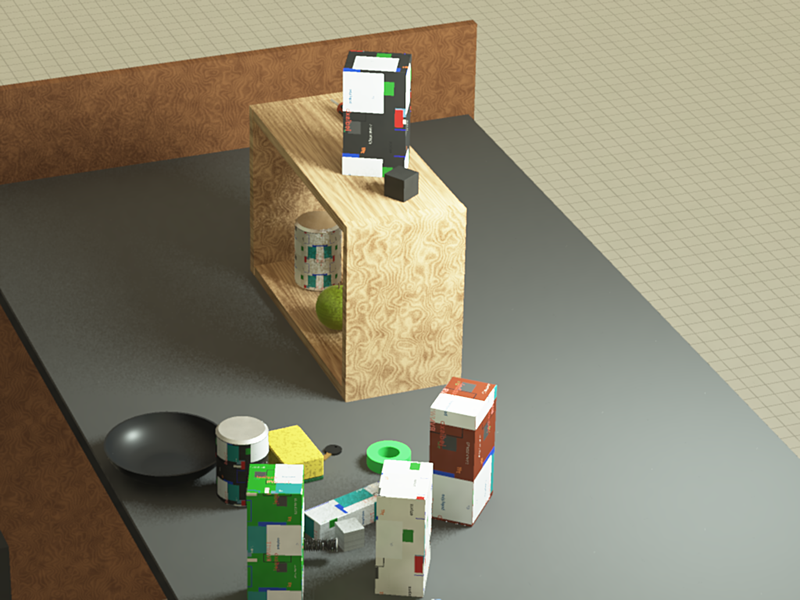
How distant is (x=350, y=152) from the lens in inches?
174.67

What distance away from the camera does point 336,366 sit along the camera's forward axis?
450.5cm

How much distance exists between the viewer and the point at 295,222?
4.687 meters

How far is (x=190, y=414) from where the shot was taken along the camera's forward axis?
14.178 ft

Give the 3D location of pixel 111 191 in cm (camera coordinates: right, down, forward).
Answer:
(-49.0, -18.5, 505.1)

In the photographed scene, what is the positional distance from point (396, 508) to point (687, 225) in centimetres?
316.3

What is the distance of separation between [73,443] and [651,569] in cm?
159.7

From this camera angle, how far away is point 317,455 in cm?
423.5

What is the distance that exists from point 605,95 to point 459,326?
10.650ft

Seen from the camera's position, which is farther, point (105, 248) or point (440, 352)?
point (105, 248)

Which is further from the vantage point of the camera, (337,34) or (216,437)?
(337,34)

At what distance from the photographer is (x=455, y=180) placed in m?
5.108

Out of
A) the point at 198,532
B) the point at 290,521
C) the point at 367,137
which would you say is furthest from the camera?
the point at 367,137

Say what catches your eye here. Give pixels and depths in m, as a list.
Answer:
- sponge (295, 451): 4.241 m
- block (349, 534): 4.079 m

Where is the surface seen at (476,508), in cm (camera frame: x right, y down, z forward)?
(10.7, 29.2, 415.6)

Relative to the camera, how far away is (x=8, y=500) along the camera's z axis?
536.0 cm

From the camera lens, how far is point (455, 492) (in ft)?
13.554

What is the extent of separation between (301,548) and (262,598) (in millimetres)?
94
